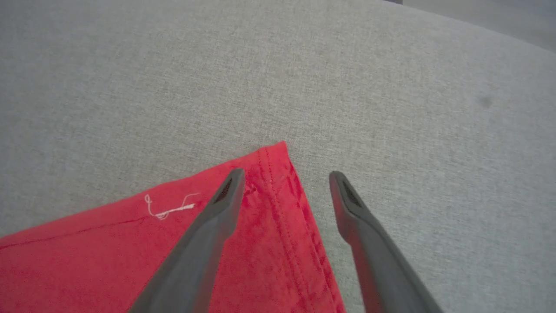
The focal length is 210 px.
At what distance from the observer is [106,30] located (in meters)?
0.166

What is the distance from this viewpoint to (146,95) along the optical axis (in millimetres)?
151

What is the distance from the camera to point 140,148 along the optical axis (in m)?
0.141

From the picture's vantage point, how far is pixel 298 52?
0.559 feet

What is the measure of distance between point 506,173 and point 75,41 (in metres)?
0.348

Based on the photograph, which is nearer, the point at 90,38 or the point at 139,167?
the point at 139,167

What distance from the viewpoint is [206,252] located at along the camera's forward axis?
0.067 metres

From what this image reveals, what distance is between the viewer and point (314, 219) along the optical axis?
13.3 centimetres

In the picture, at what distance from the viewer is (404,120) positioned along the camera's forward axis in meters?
0.158

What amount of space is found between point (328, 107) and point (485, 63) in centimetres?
15.8

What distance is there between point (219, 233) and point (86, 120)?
14.1 cm

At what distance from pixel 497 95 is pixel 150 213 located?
27.9cm

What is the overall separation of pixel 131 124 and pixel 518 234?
280 mm

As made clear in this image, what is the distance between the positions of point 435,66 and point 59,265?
30.4 cm

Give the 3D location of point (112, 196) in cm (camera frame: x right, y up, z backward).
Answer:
(-10.4, -2.6, -13.2)

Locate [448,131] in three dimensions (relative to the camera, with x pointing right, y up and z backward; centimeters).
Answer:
(12.7, 1.8, -15.9)

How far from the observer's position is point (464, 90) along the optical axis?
6.76 inches

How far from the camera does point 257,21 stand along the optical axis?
7.04 inches

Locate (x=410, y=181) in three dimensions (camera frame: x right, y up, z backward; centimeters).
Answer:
(9.0, -1.7, -14.6)

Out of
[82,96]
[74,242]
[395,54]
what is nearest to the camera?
[74,242]

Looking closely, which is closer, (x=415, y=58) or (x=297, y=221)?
(x=297, y=221)

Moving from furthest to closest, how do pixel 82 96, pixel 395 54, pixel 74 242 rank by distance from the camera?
pixel 395 54, pixel 82 96, pixel 74 242
